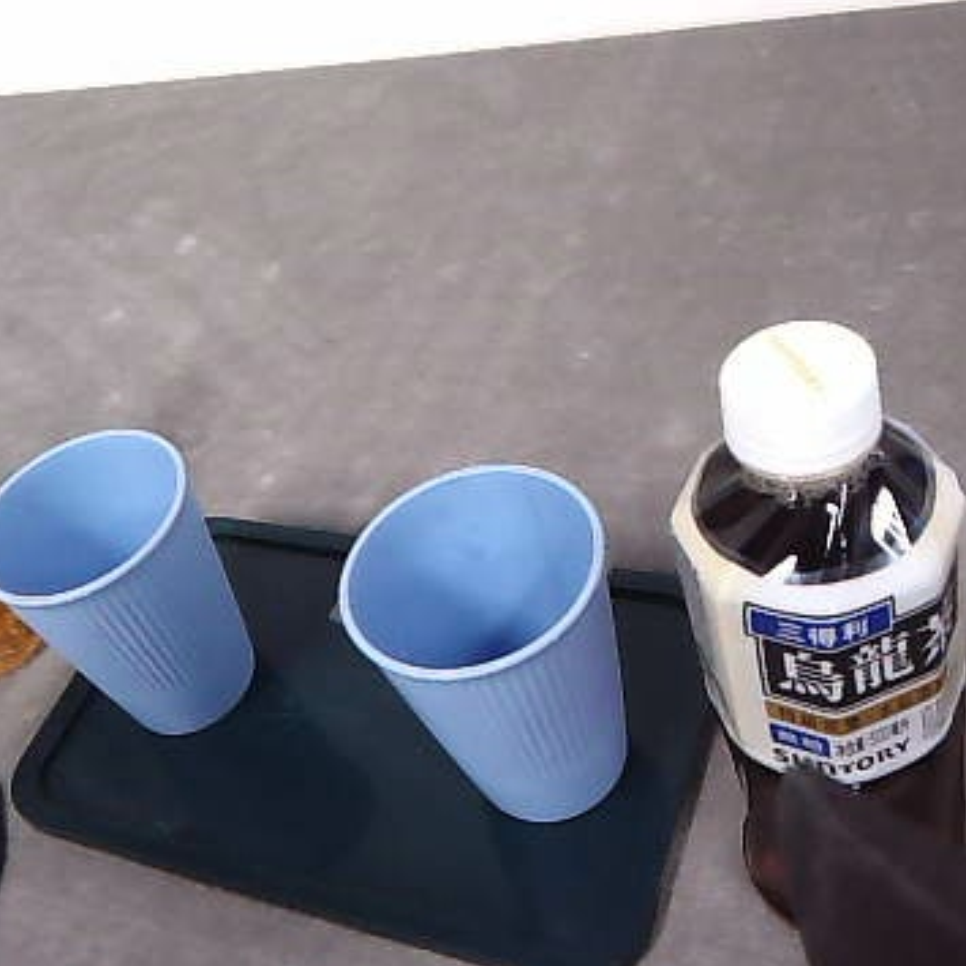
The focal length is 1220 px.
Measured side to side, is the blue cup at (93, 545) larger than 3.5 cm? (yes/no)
Yes
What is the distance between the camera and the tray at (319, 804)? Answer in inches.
Depth: 17.8 in.
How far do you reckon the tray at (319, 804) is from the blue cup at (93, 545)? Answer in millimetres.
Somewhere around 134 mm.
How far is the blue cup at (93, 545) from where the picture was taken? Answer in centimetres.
Around 48.1 cm.
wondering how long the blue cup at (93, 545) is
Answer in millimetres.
Probably 117 mm.
